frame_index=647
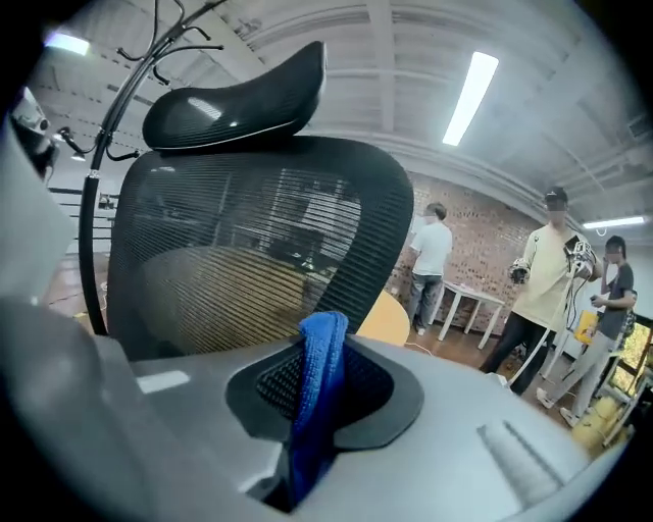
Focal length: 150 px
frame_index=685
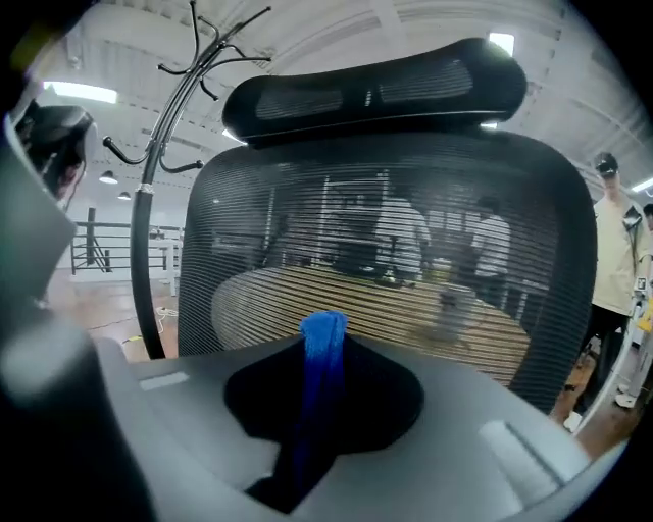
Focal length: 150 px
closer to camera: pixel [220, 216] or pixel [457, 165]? Pixel [457, 165] is closest.
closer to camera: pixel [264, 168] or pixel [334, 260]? The nearer one is pixel [334, 260].
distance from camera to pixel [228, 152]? 0.20 m.
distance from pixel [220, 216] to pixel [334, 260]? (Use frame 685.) Straight line: 0.18 m.
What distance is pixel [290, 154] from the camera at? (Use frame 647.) It's roughly 0.14 m from the lens.
